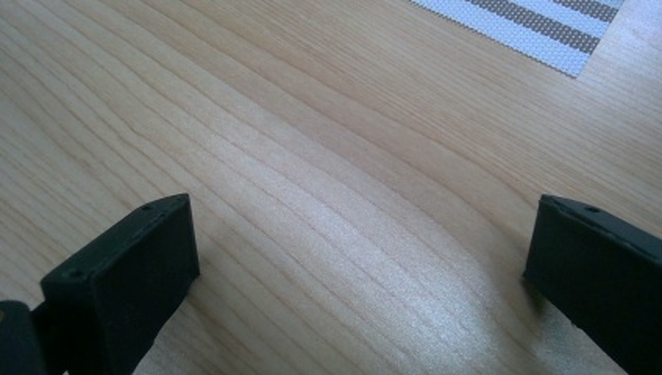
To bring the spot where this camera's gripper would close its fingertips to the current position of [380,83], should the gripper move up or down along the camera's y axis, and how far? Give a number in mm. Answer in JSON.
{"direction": "up", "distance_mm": 46}

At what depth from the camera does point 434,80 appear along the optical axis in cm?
12.9

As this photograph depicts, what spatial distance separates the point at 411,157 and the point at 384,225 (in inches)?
1.04

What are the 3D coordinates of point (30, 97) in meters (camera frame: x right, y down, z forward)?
(-0.112, -0.033, 0.125)

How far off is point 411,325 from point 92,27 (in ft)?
0.554

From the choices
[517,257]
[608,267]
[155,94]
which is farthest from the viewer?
[155,94]

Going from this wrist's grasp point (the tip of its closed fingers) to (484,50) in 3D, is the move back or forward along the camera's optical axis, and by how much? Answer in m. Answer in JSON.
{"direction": "forward", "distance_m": 0.023}

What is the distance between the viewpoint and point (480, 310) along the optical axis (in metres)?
0.094

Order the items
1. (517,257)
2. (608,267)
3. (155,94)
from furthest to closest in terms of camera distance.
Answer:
(155,94), (517,257), (608,267)

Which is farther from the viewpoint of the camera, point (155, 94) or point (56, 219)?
point (155, 94)

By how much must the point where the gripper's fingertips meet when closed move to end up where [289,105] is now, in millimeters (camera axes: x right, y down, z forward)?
(-24, -36, 11)

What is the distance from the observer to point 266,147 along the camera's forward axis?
0.381ft

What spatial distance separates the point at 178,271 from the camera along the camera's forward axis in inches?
3.04

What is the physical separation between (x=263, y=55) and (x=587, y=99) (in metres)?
0.124

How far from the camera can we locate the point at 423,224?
0.343ft

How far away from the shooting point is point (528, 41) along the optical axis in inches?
5.38

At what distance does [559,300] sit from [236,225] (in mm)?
87

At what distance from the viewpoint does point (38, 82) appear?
0.423ft

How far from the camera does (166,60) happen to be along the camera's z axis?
0.438 ft

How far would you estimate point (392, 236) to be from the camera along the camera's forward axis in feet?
0.338

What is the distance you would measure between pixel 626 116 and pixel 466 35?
65 millimetres

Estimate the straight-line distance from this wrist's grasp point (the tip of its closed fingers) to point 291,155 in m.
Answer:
0.028

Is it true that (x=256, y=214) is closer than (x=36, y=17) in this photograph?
Yes

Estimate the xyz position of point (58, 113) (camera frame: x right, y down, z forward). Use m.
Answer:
(-0.099, -0.027, 0.123)

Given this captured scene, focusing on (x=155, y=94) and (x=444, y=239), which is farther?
(x=155, y=94)

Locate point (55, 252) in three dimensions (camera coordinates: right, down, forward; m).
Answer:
(-0.083, 0.020, 0.101)

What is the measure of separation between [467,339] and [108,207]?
0.114 meters
